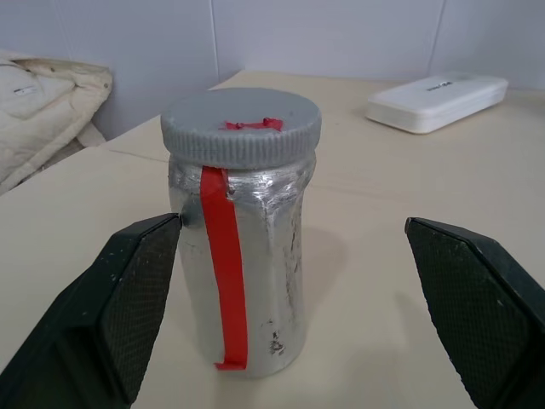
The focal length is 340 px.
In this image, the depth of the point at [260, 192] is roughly 9.5 centimetres.
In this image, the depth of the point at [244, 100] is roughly 11.2 centimetres.
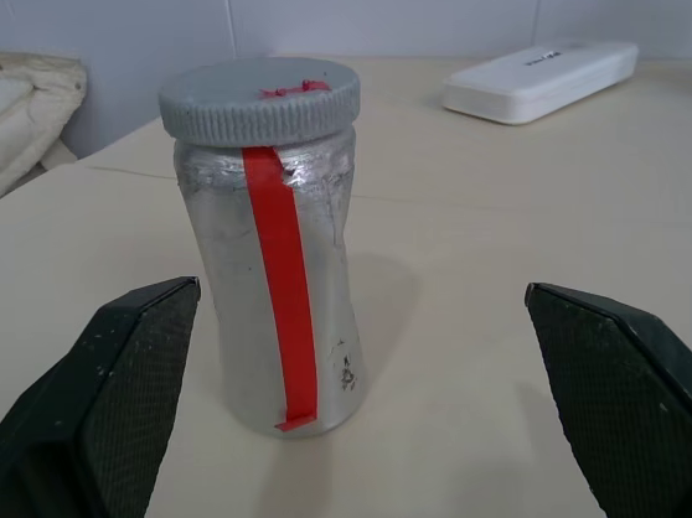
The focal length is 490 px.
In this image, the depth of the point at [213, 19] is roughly 65.2 centimetres.
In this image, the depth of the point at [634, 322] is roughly 7.5 centimetres.
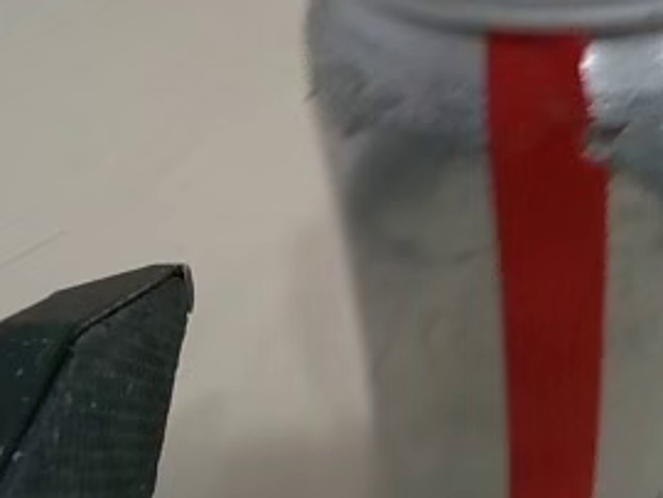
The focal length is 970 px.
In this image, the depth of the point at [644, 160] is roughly 8.0 centimetres.
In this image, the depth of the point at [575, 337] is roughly 9.3 centimetres.
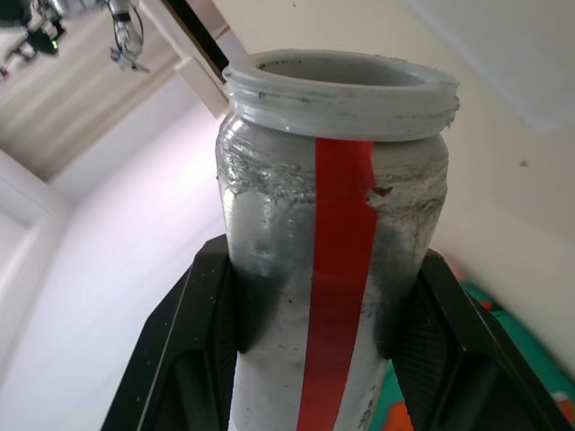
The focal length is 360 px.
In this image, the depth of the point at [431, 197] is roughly 6.2 centimetres.
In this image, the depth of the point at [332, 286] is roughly 6.5 centimetres.
